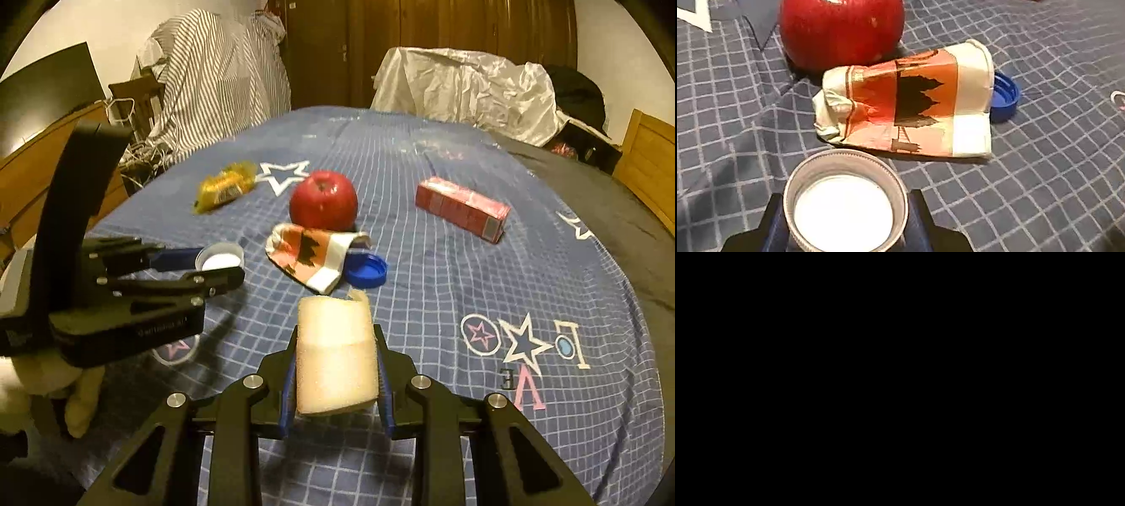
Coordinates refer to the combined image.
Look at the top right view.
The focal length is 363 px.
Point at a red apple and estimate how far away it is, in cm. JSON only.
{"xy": [842, 12], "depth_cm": 18.5}
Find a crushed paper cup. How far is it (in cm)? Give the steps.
Pixel: (903, 106)
Edges: (814, 99), (991, 99)
Size in the image = 991 − 814 = 177 px
Physical size ≈ 8.5 cm
Distance = focal length × physical size / size in the image = 363 × 8.5 / 177 = 17.4 cm
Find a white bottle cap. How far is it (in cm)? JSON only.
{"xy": [845, 218], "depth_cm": 11.3}
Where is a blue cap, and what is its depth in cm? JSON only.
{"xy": [1007, 97], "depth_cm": 19.0}
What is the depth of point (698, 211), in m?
0.143
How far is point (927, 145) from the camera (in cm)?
16.3
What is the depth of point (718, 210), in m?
0.145
